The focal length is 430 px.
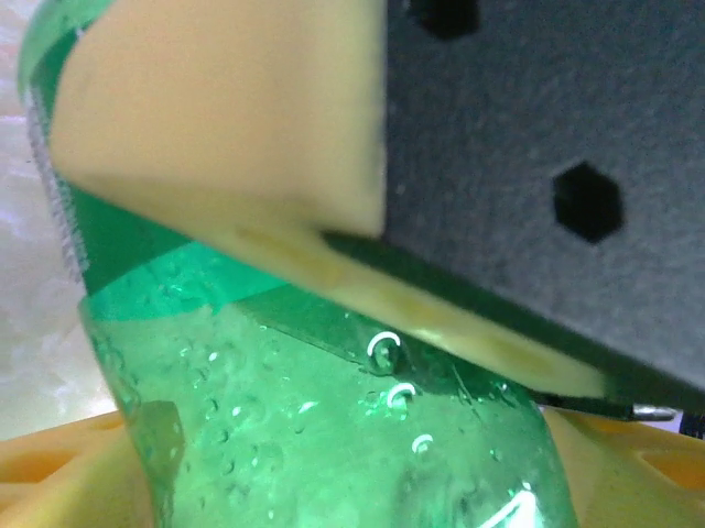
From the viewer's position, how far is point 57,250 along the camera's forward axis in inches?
10.30

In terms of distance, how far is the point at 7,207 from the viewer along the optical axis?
10.08 inches

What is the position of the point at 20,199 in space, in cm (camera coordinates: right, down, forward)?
(-20.4, -3.9, 26.3)

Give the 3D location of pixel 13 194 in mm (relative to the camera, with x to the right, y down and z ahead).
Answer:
(-207, -43, 262)

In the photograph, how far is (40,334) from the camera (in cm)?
23.3

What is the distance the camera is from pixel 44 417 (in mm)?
216

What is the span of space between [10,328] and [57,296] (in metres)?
0.029

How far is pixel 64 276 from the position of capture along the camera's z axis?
25.6 centimetres

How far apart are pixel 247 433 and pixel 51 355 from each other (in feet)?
0.754

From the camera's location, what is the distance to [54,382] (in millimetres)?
226

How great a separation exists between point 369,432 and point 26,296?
0.843 ft

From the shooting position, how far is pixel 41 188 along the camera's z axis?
275mm

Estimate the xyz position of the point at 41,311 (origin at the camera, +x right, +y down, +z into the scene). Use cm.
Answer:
(-17.4, 2.7, 23.9)

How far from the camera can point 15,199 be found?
0.857 ft

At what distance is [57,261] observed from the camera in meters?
0.258
